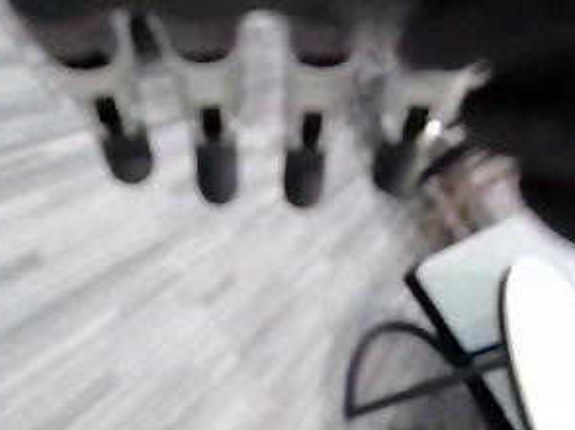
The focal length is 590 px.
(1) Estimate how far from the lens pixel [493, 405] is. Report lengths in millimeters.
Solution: ~1536 millimeters
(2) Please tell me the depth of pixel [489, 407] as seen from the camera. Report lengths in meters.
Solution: ~1.527 meters
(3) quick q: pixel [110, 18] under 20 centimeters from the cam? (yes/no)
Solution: yes
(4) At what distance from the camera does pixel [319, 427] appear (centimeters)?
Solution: ~97.3 centimeters
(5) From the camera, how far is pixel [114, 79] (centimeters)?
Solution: ~11.5 centimeters
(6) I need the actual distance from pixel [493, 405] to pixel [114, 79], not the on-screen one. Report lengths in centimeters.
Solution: ~162.7 centimeters
